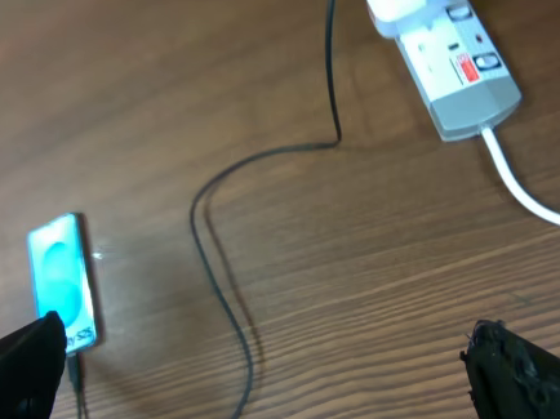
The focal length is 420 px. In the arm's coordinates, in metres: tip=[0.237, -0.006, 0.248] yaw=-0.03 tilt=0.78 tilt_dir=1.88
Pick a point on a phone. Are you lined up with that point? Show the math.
Phone: at (62, 294)
Where the gripper would land, going straight down: (370, 323)
Offset right in the picture ≈ -0.311 m
Offset up in the picture ≈ 0.025 m
Picture right, in the arm's axes = (cos(yaw), sin(yaw)) = (cos(-0.03), sin(-0.03)) = (1.000, -0.030)
Picture up, in the arm's axes = (-sin(yaw), cos(yaw)) = (0.030, 1.000)
Move = offset right × picture right + offset up × picture up = -0.311 × (1.000, -0.030) + 0.025 × (0.030, 1.000) = (-0.310, 0.034) m
Goal = tip + move = (0.237, -0.006) + (-0.310, 0.034) = (-0.073, 0.028) m
Distance to move = √((-0.310)² + 0.034²) = 0.312 m
Lined up (within 0.02 m)? 0.312 ≥ 0.02, so no
